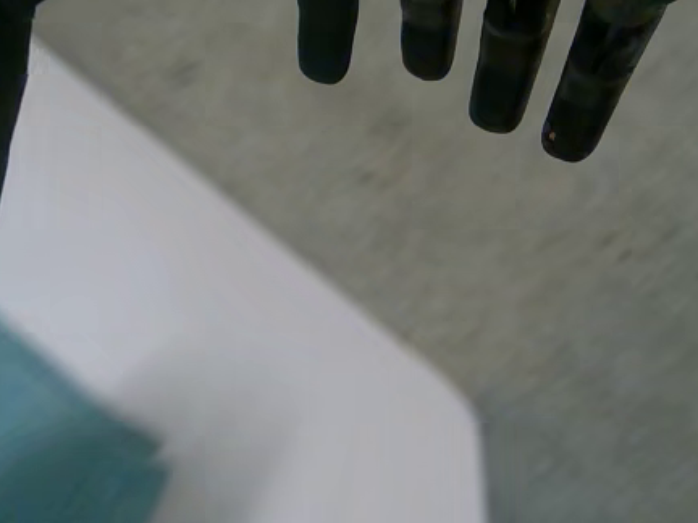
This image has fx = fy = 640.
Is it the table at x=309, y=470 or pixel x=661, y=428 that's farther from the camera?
pixel x=661, y=428
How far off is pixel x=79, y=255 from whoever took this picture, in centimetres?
41.2 centimeters
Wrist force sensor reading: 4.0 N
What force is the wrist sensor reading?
4.0 N
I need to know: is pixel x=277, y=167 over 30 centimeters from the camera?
yes
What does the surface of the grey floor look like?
It looks mottled, with faint darker blotches.
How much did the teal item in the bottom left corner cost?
Can't tell from the photo.
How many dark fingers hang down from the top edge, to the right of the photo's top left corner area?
Four dark fingers hang down from the top edge.
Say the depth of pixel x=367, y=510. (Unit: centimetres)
39.0 centimeters
